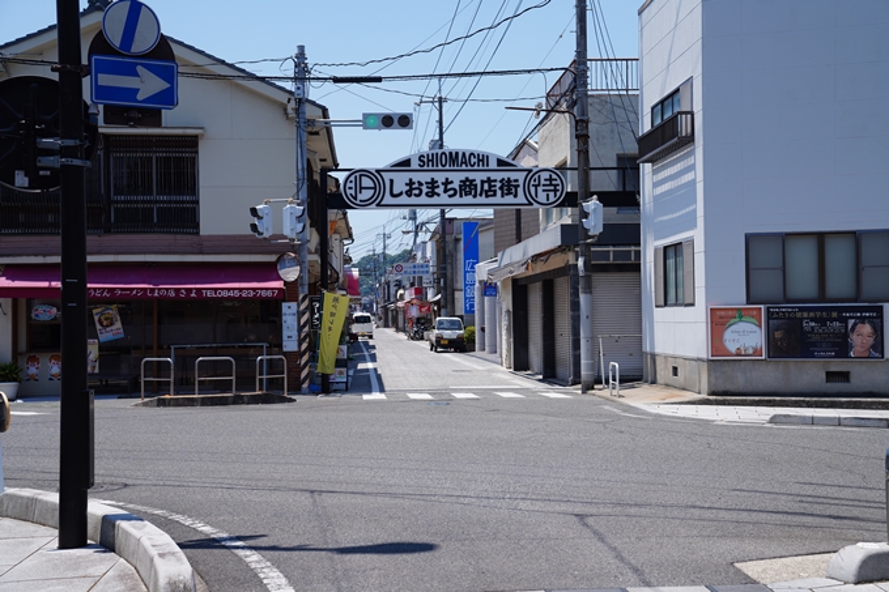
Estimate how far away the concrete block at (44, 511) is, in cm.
755.1
